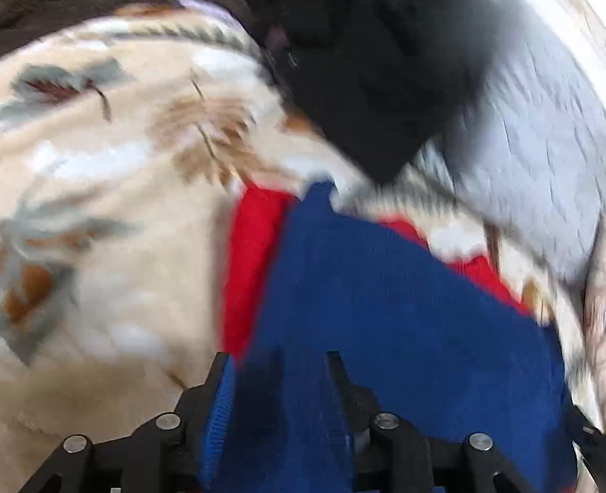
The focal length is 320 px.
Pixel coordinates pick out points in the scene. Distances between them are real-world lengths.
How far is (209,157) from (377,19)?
0.815ft

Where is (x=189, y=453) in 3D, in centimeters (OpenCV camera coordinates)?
(-2.8, 5.1, 6.3)

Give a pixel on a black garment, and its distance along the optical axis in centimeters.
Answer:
(371, 59), 29.2 centimeters

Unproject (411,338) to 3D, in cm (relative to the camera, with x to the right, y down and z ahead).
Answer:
(6.9, 5.6, 18.7)

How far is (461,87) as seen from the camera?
29.6cm

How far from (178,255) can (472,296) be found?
0.231m

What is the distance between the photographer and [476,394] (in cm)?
17.8

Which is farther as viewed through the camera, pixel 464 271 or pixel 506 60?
pixel 506 60

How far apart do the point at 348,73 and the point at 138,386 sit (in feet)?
1.097

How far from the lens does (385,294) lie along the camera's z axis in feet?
0.649

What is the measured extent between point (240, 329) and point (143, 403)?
2.45 inches

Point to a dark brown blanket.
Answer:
(34,7)

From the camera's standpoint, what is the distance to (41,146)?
17.3 cm

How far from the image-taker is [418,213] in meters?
0.336

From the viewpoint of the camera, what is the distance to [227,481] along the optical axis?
9.9 centimetres

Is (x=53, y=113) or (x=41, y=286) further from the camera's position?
(x=53, y=113)

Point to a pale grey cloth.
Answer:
(547,147)

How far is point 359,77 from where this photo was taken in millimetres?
303

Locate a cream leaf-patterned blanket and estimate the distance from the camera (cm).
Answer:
[60,188], 16.5 cm

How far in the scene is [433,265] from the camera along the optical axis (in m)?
0.238

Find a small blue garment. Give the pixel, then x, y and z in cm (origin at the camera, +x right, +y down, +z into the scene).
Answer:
(397,333), at (5.9, 5.2, 18.5)

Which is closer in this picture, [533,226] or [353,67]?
[353,67]
